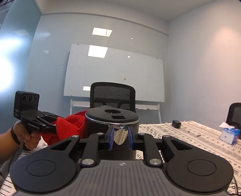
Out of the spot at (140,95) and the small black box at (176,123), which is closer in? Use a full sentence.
Comparing how far the spot at (140,95) and the small black box at (176,123) are from the camera, the nearer is the small black box at (176,123).
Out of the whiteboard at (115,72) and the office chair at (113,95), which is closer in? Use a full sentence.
Comparing how far the whiteboard at (115,72) and the office chair at (113,95) are from the camera, the nearer is the office chair.
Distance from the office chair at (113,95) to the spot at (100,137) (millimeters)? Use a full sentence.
The spot at (100,137) and the office chair at (113,95) sit about 954 millimeters from each other.
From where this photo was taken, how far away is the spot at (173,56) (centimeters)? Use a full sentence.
Looking through the camera, the spot at (173,56) is about 211.4 centimeters away.
